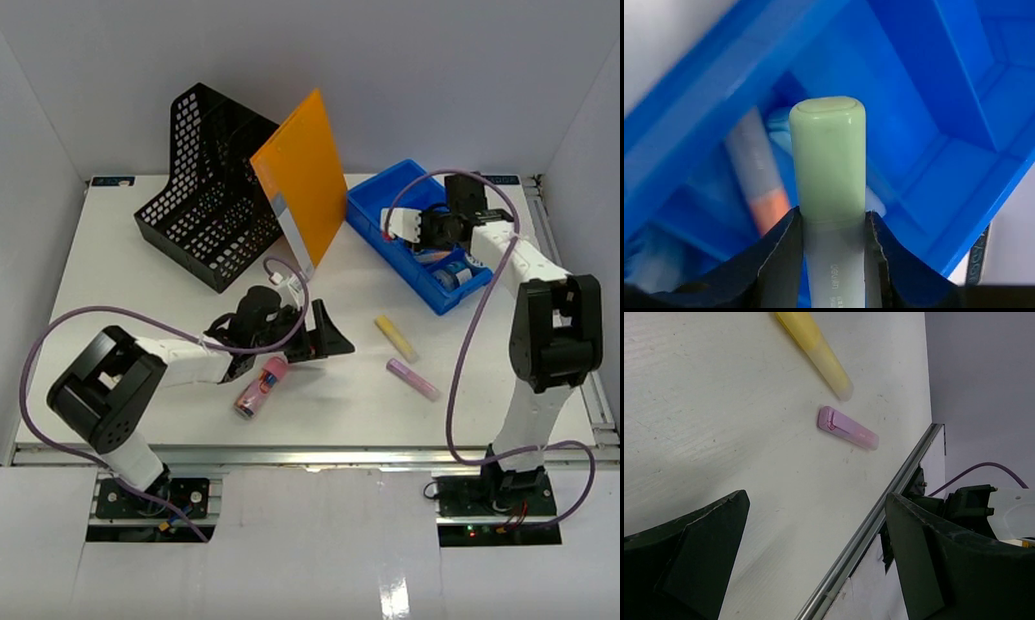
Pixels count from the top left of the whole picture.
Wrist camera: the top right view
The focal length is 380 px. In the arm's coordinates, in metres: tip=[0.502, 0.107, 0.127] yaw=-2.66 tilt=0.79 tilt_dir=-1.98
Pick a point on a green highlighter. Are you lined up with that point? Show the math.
Green highlighter: at (829, 159)
Where the gripper would land, going straight down: (833, 216)
Error right in the image: about -0.008 m
Error up in the image: about 0.029 m
Image right, in the arm's axes = (cos(yaw), sin(yaw)) = (cos(-2.66), sin(-2.66)) = (-0.886, -0.463)
Image up, in the arm's axes = (-sin(yaw), cos(yaw)) = (0.463, -0.886)
Move = error right * image right + error up * image up = -0.008 * (-0.886, -0.463) + 0.029 * (0.463, -0.886) = (0.021, -0.022) m
New position = tip + move = (0.502, 0.107) + (0.021, -0.022) = (0.523, 0.085) m
Length of the move = sqrt(0.021^2 + (-0.022)^2) = 0.030 m
Lined up (within 0.02 m)? 0.030 >= 0.02, so no
